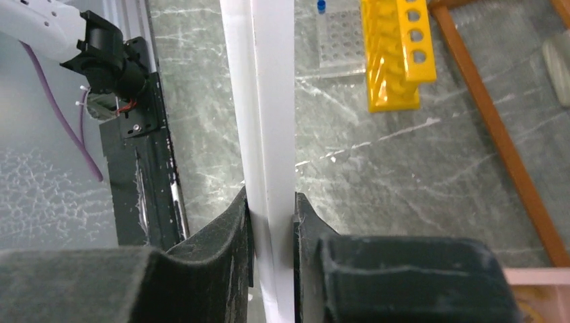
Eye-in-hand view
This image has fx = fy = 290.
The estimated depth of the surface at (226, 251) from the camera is 7.6 cm.
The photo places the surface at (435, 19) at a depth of 46.9 cm.
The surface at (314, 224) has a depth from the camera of 9.8 cm.
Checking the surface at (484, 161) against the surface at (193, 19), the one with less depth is the surface at (484, 161).
